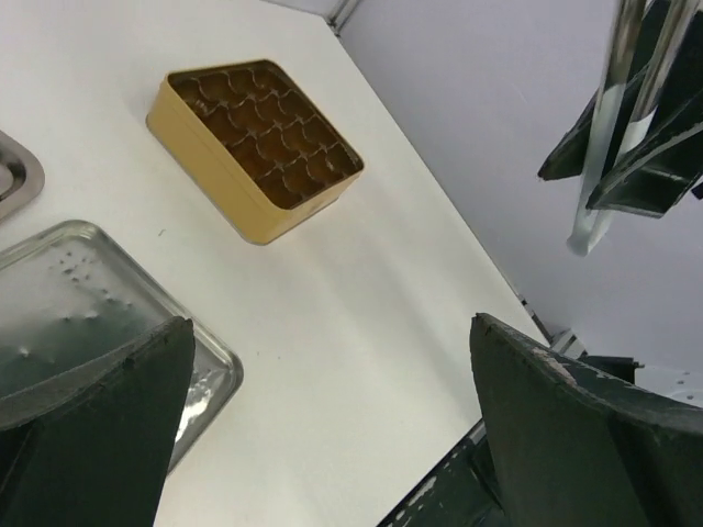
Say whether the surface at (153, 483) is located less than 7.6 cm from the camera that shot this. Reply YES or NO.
NO.
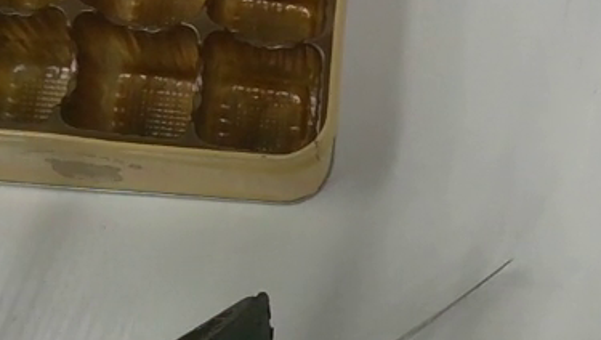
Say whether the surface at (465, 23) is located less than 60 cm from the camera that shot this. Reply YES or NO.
YES.
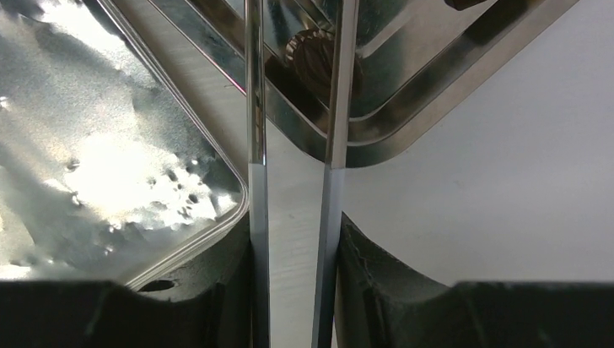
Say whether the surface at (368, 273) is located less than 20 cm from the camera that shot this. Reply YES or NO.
YES.
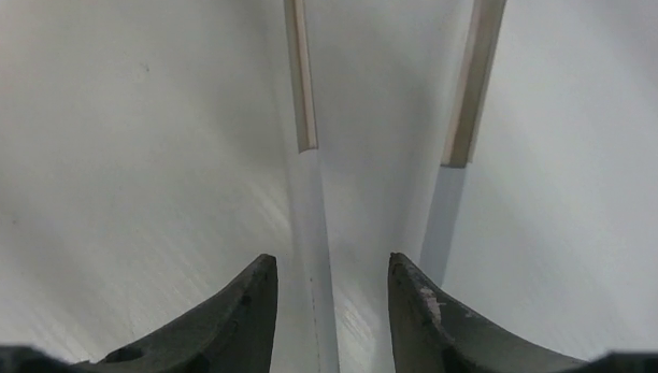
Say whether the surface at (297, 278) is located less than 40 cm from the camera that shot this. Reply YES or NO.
YES.
